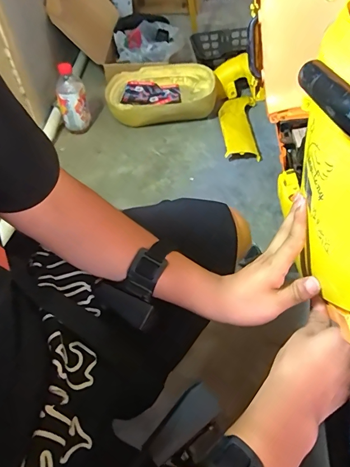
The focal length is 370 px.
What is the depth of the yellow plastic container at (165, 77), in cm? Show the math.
Endpoints: (105, 101), (216, 87)
Physical size ~ 39.7 cm
Apparent size = sqrt((216 - 105)**2 + (101 - 87)**2) = 112 px
Distance from the camera = focal length * physical size / apparent size = 370 * 39.7 / 112 = 131.2 cm
